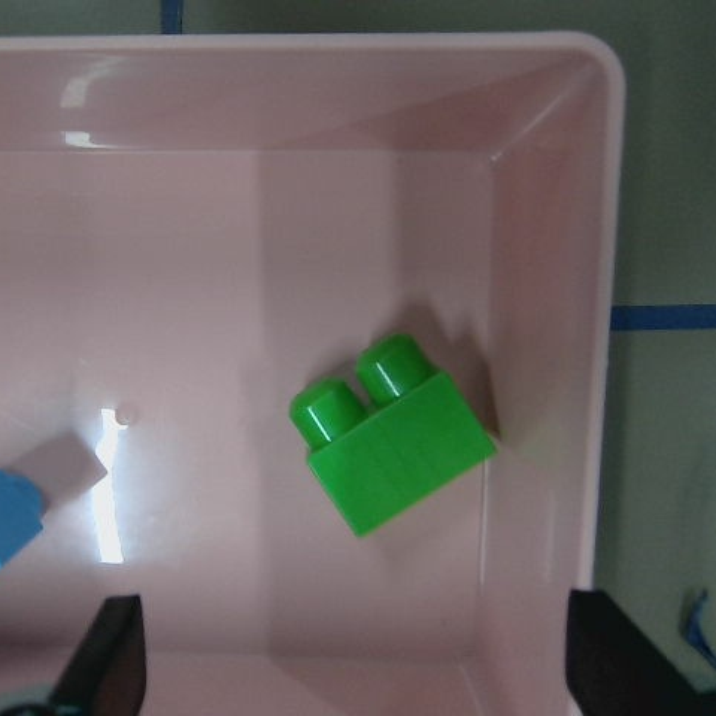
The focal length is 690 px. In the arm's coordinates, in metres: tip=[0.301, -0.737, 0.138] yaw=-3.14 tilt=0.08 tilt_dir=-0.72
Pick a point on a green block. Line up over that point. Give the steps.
Green block: pixel (388, 454)
Where the gripper would land: (349, 498)
Error right in the picture ≈ 0.015 m
Error up in the picture ≈ 0.018 m
Picture right, in the arm's axes = (cos(yaw), sin(yaw)) = (cos(-3.14), sin(-3.14)) = (-1.000, -0.002)
Picture up, in the arm's axes = (-sin(yaw), cos(yaw)) = (0.002, -1.000)
Move = error right × picture right + error up × picture up = 0.015 × (-1.000, -0.002) + 0.018 × (0.002, -1.000) = (-0.015, -0.018) m
Target = tip + move = (0.301, -0.737) + (-0.015, -0.018) = (0.286, -0.755) m
Distance to move = √((-0.015)² + (-0.018)²) = 0.023 m
Lined up before the move (within 0.02 m)? 0.023 ≥ 0.02, so no
